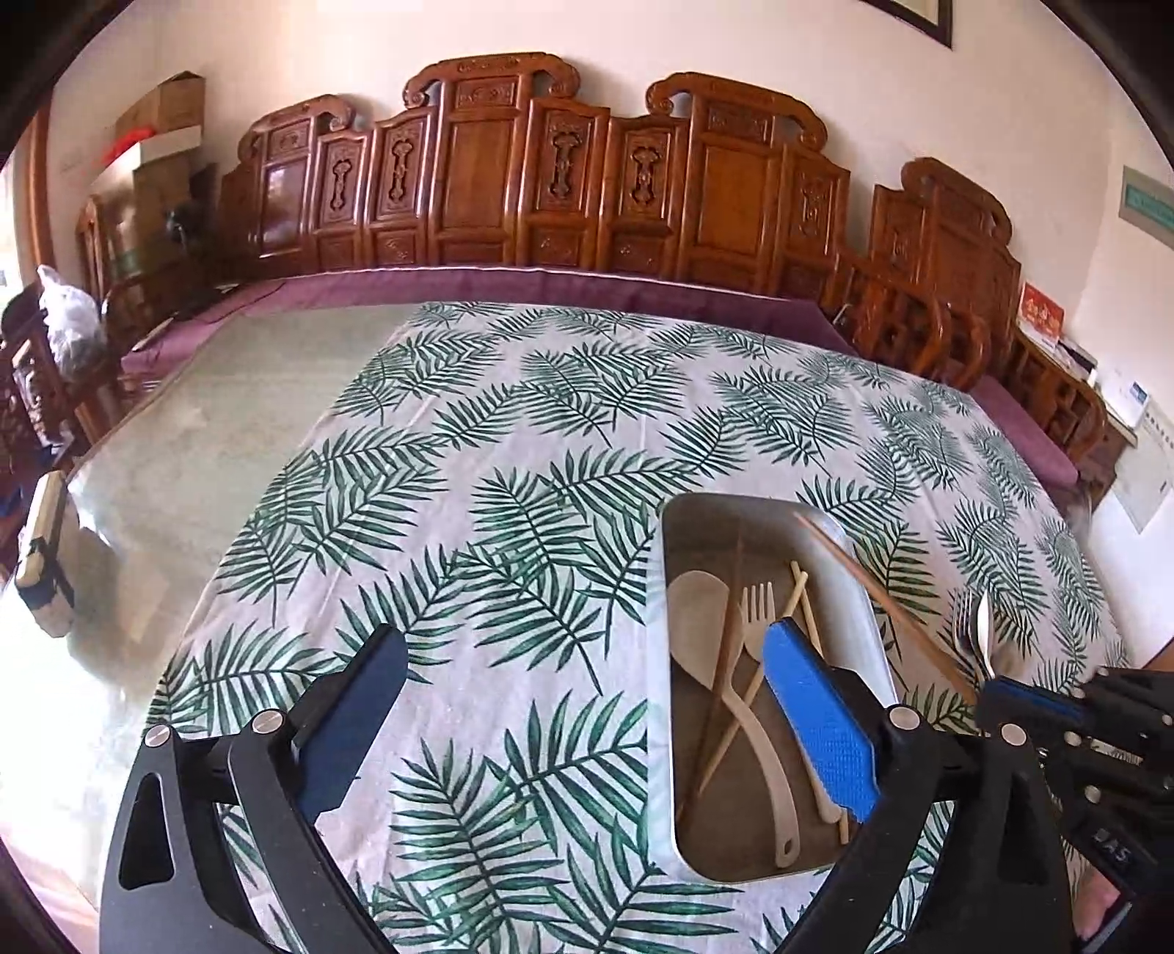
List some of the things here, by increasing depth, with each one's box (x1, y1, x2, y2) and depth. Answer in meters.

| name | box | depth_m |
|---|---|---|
| metal tray | [646, 493, 898, 884] | 0.163 |
| wooden chopstick | [677, 525, 744, 829] | 0.226 |
| beige plastic ladle | [668, 571, 801, 868] | 0.233 |
| fork | [698, 572, 808, 793] | 0.245 |
| wooden chopstick | [796, 514, 977, 707] | 0.252 |
| green leaf tablecloth | [150, 303, 1125, 954] | 0.324 |
| carved wooden sofa | [220, 53, 849, 299] | 0.953 |
| purple seat cushion | [123, 266, 856, 378] | 0.968 |

